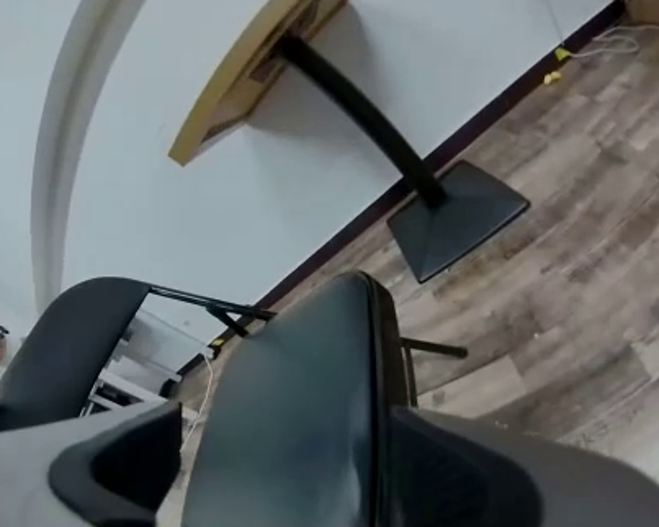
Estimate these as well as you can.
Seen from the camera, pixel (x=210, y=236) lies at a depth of 116.1 centimeters.
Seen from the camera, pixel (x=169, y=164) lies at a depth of 92.5 centimeters.
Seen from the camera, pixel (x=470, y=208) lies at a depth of 73.7 centimeters.
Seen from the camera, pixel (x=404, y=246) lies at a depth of 90.8 centimeters.
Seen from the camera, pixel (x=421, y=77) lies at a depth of 82.1 centimeters.
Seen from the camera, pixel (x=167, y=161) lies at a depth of 91.6 centimeters.
